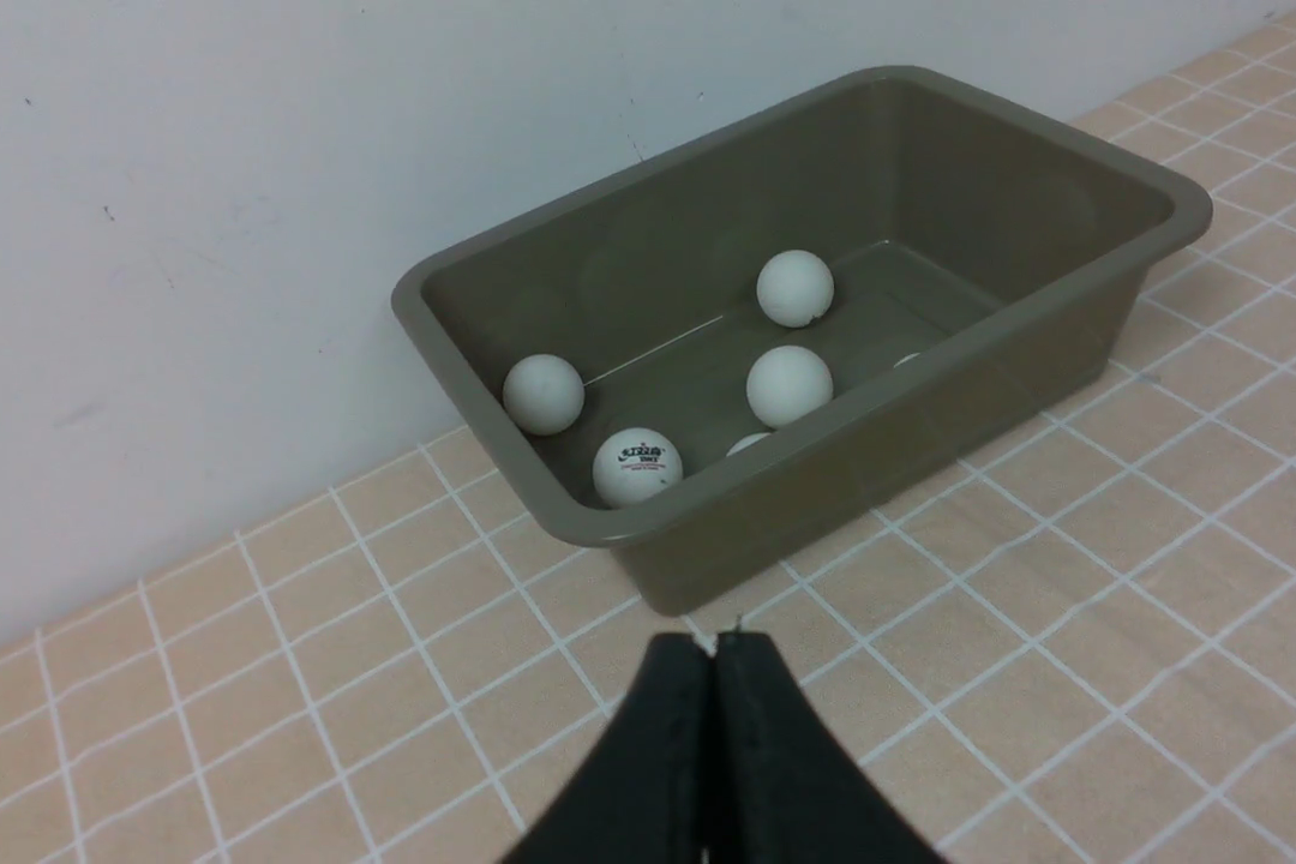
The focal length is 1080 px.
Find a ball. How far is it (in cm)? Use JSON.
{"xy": [787, 376], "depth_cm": 48.4}
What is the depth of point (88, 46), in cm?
40.0
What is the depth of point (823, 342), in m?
0.56
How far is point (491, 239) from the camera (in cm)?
51.1
